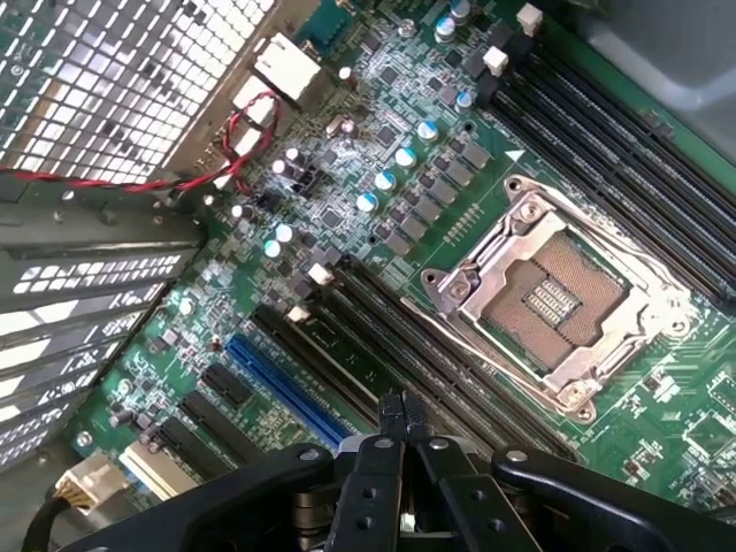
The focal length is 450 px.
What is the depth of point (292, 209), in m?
0.22
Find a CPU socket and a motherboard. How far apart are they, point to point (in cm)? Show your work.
CPU socket: pixel (556, 298), depth ≈ 20.2 cm
Motherboard: pixel (478, 227), depth ≈ 20.5 cm
Difference across the image ≈ 4.7 cm
Depth difference = 20.5 - 20.2 = 0.3 cm
Distance = √(difference across the image² + depth difference²) = √(4.7² + 0.3²) = 4.7 cm
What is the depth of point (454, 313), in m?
0.21
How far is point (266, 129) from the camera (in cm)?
20.1
